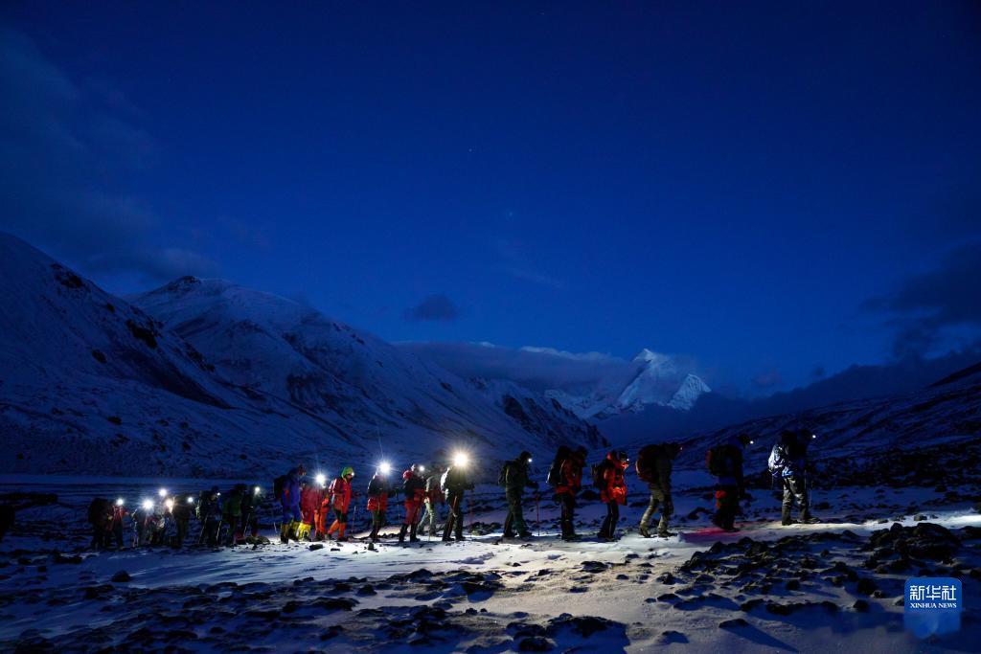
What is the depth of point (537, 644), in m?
5.621
